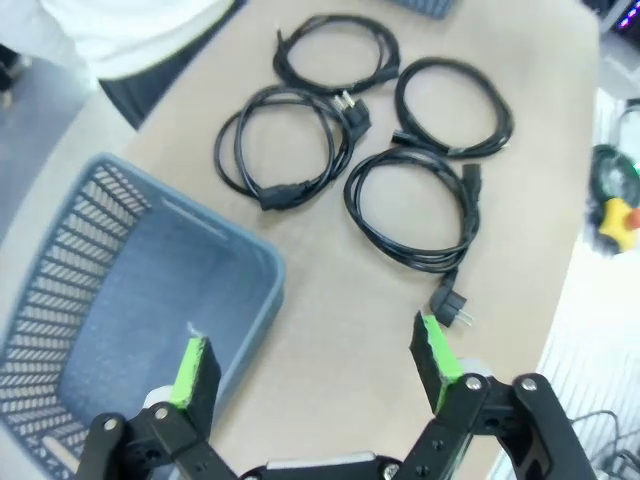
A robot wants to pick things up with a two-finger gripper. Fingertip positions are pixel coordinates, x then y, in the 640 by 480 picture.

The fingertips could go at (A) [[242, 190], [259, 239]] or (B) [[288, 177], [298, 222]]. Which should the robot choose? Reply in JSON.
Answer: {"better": "B", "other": "slips"}

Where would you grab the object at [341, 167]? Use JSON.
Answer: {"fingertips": [[308, 124], [377, 125]]}

